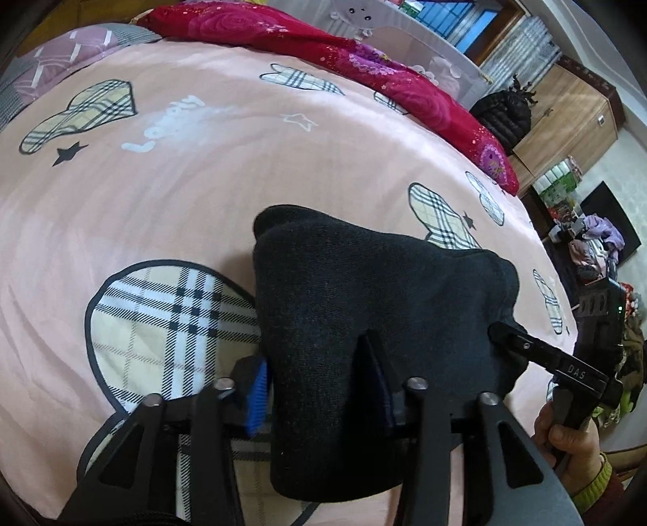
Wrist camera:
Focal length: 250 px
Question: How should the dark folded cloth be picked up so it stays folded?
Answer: Grip all its layers together at a folded edge and lift slowly, keeping it level.

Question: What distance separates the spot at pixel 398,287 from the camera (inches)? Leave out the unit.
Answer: 5.3

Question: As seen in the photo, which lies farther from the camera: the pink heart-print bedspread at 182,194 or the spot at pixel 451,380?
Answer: pink heart-print bedspread at 182,194

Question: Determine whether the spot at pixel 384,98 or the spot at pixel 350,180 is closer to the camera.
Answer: spot at pixel 350,180

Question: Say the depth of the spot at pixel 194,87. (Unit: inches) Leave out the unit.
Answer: 10.5

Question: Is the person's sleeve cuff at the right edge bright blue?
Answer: No, it's yellow-green.

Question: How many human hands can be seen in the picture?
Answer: There is one hand visible, at the right side.

